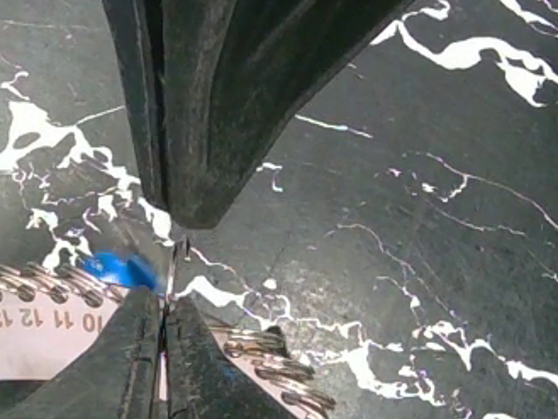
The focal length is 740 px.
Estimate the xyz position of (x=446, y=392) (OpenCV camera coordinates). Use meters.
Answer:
(0.055, 0.061, 0.253)

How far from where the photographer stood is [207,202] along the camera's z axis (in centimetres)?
13.5

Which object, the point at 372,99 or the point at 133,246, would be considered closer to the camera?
the point at 133,246

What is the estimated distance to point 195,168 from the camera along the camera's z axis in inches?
4.94

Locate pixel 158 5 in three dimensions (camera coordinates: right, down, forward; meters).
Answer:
(-0.018, -0.031, 0.109)

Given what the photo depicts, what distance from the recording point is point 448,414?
250mm

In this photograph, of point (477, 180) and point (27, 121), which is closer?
point (27, 121)

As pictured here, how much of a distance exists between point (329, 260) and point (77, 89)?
0.106 meters

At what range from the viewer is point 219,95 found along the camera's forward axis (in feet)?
0.383

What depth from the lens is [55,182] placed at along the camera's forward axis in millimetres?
236

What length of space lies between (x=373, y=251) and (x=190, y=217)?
13.7cm

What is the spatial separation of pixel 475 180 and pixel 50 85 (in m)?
0.160

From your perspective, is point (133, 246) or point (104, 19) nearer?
point (133, 246)

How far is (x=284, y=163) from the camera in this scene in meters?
0.265

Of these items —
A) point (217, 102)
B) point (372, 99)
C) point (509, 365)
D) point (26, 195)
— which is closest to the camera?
point (217, 102)

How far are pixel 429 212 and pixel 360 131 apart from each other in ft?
0.128

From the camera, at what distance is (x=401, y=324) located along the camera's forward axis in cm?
25.6

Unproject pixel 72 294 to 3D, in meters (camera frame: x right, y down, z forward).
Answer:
(-0.046, 0.019, 0.159)

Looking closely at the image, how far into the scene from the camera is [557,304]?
0.278 metres

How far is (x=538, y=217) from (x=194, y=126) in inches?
8.04

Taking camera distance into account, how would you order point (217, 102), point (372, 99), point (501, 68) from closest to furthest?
point (217, 102)
point (372, 99)
point (501, 68)

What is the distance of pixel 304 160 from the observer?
268 mm
